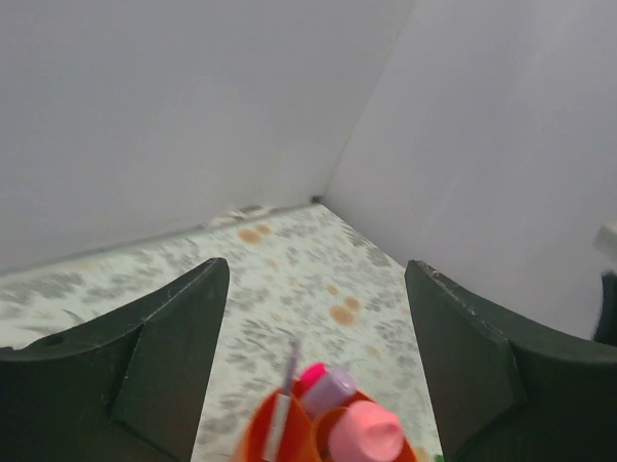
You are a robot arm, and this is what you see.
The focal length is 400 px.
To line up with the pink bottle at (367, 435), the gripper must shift right.
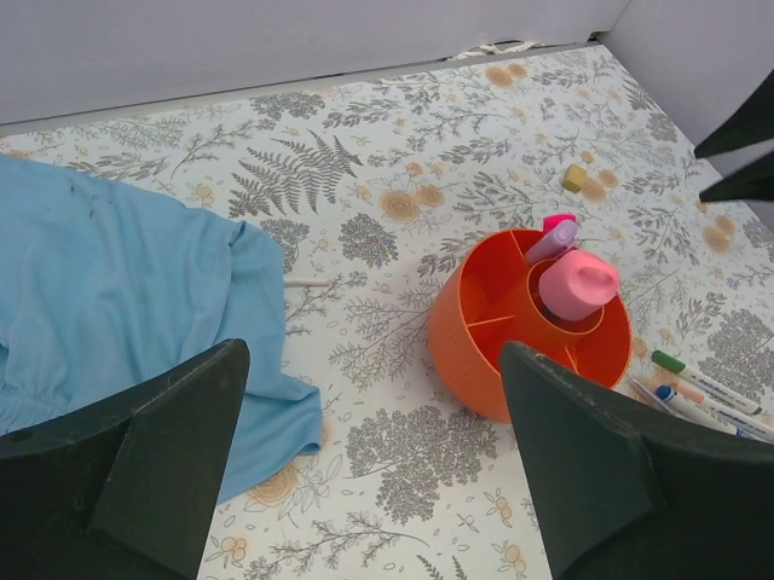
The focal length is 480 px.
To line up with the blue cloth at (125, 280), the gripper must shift left.
